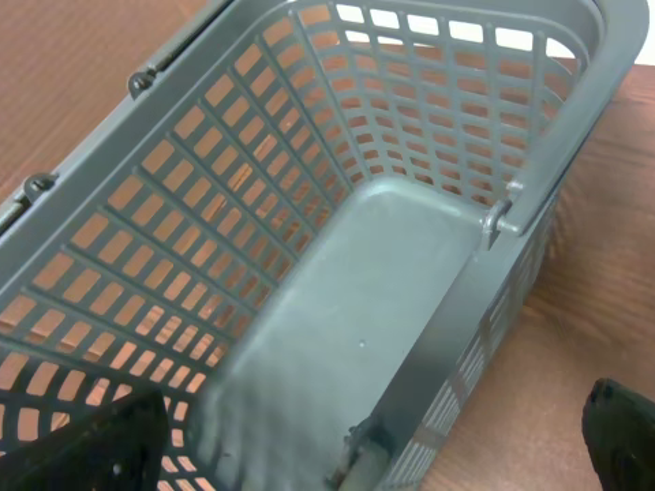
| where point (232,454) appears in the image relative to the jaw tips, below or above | below |
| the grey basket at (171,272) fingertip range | 333 millimetres |
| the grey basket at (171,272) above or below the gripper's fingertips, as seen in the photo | above |
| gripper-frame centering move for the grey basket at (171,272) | left 174 millimetres; down 114 millimetres |
